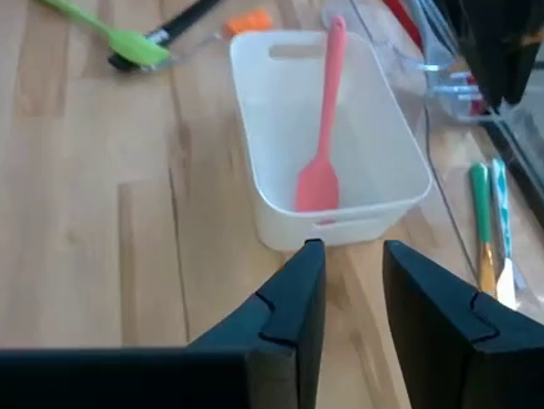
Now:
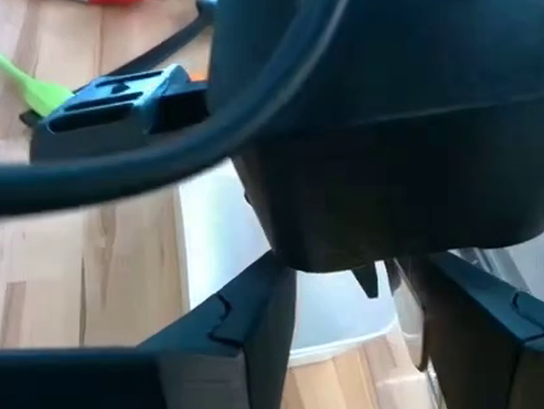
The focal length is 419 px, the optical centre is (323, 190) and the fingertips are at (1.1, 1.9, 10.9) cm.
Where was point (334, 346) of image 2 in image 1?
[380, 213]
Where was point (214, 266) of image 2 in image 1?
[274, 163]
